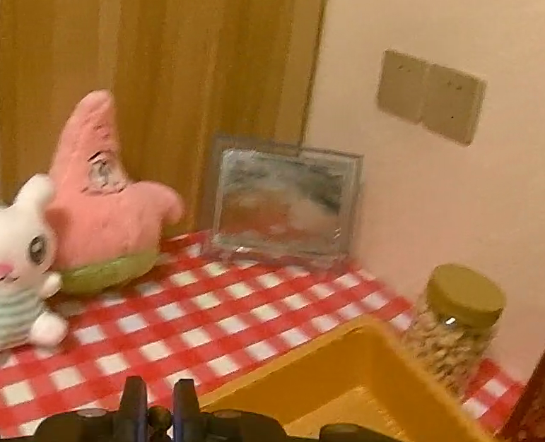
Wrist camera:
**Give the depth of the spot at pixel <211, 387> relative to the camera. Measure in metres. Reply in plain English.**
The spot at pixel <211, 387> sits about 0.529 meters away.

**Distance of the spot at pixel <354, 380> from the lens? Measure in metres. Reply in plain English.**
Approximately 0.506 meters.

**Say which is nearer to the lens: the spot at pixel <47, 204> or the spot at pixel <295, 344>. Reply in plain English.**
The spot at pixel <47, 204>, I think.

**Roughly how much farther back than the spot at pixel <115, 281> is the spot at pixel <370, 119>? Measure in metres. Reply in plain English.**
Just about 0.165 meters.

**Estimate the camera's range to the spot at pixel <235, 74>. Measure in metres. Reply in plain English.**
0.749 meters, roughly.

